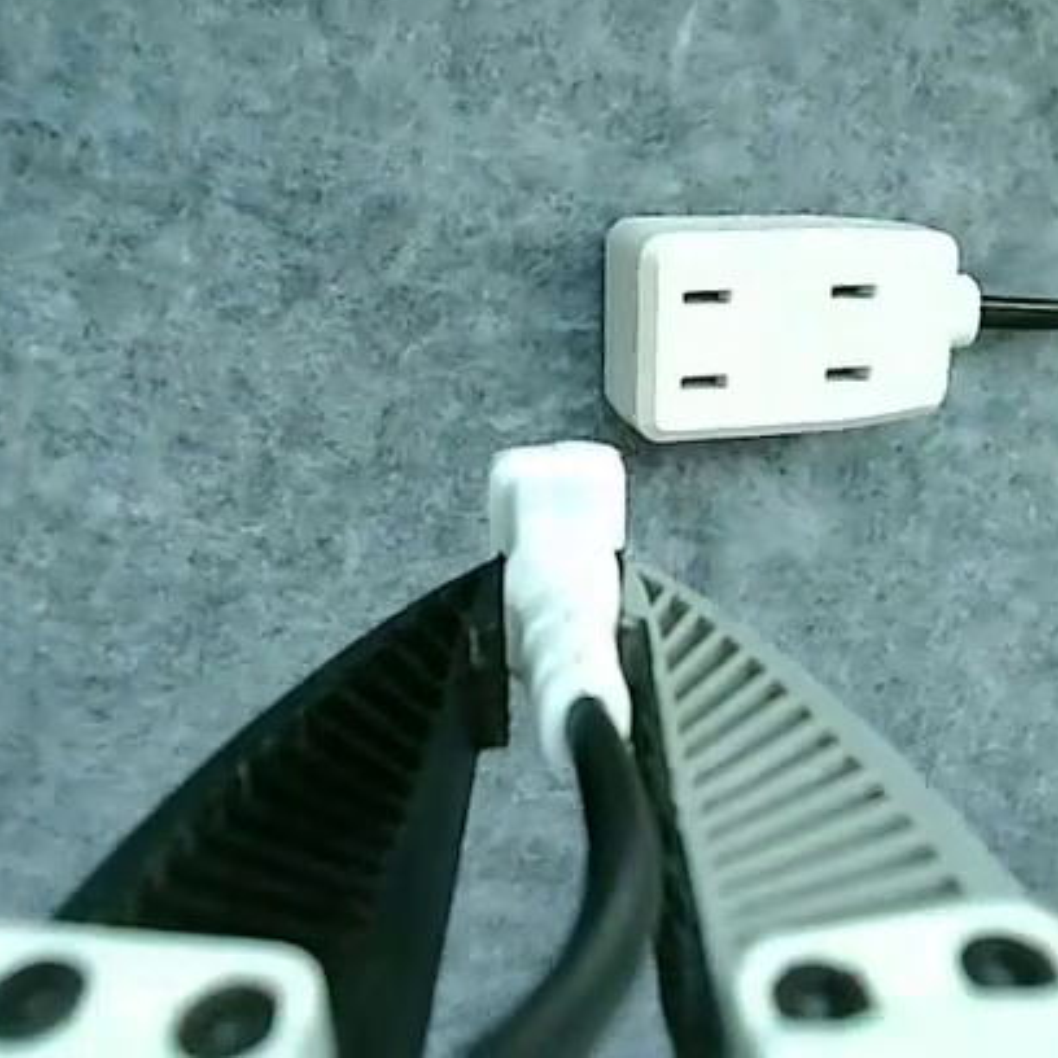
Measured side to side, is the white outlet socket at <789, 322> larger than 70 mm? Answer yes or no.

No

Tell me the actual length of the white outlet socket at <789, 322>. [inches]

around 2.4 in

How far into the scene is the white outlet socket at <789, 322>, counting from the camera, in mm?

It's roughly 173 mm from the lens.

